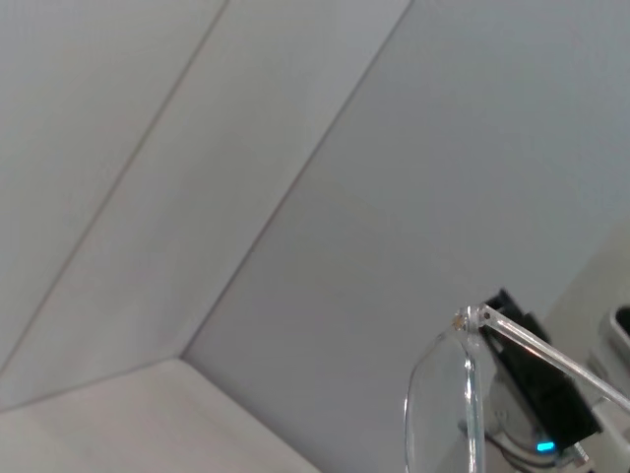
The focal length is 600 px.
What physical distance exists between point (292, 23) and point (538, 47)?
1.209 feet

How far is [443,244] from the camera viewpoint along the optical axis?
77.6 cm

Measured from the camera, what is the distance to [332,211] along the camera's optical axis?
0.804 m

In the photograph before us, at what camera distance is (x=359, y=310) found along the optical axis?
2.615 feet

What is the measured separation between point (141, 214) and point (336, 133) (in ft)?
1.134

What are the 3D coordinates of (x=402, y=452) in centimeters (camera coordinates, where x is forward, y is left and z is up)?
(78.8, -12.2, -27.8)

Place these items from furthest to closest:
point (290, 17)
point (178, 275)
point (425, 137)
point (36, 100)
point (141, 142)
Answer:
1. point (425, 137)
2. point (178, 275)
3. point (290, 17)
4. point (141, 142)
5. point (36, 100)

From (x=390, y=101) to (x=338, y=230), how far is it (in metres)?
0.183

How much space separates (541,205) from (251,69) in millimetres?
416

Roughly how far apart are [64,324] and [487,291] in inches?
19.58

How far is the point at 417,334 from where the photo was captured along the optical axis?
0.781 m

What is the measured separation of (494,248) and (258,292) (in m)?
0.318

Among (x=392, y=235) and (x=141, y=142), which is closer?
(x=141, y=142)

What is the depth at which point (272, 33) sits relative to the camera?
1.807 ft

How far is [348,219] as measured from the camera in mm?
800

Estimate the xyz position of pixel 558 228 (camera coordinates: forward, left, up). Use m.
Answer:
(0.754, -0.312, 0.015)

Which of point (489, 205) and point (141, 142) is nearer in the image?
point (141, 142)

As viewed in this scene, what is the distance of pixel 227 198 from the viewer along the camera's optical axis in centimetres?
66.6

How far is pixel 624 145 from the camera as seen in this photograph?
749 mm

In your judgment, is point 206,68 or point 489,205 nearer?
point 206,68

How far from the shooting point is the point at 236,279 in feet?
2.737

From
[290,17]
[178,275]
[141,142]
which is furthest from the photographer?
[178,275]

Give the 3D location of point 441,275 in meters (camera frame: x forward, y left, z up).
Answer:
(0.775, -0.172, -0.046)
